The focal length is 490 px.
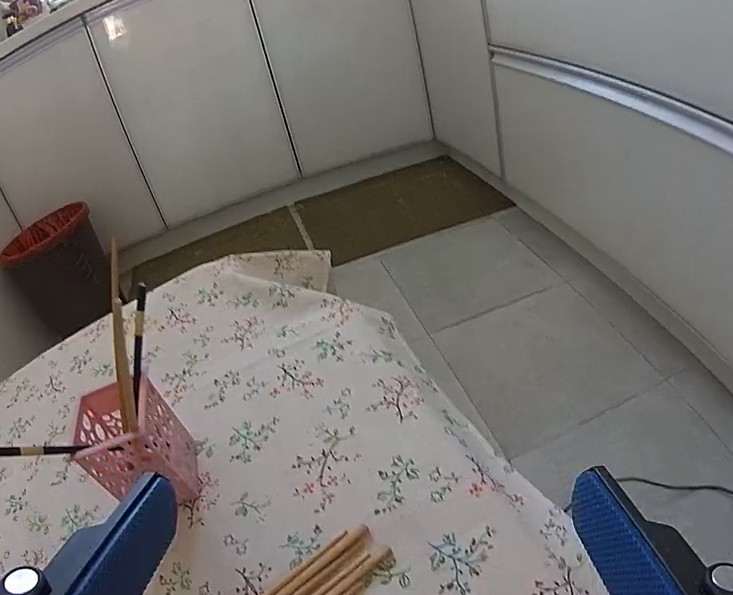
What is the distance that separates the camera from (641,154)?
62.0 centimetres

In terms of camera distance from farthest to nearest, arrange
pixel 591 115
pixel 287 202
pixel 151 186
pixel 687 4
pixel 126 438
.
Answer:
pixel 287 202, pixel 151 186, pixel 591 115, pixel 687 4, pixel 126 438

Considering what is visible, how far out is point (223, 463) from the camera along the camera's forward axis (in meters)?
0.413

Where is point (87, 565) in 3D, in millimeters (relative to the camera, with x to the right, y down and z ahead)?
(-50, 46, 67)

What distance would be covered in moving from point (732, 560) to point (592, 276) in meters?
0.605

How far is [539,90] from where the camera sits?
805mm

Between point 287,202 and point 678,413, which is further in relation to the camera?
point 287,202

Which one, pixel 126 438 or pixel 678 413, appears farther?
pixel 678 413

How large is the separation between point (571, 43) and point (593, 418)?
1.918 ft

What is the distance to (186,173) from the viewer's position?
1.243 m

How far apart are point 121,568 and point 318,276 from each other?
0.666m

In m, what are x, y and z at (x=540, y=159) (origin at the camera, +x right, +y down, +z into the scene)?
(0.338, -0.276, 0.902)

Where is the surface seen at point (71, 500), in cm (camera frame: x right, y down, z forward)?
(-30.3, 19.9, 40.6)

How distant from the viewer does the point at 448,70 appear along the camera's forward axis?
113.1cm

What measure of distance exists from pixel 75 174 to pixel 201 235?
1.359 ft

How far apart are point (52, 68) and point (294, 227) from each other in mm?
796

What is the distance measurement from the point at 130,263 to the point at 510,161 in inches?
42.10

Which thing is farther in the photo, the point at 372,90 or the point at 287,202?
the point at 287,202

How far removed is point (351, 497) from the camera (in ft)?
1.184

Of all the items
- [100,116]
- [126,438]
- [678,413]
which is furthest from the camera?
[100,116]

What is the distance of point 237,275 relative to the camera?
2.081 feet

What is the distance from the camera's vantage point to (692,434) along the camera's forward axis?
1.915ft

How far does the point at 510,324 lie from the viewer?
33.47 inches
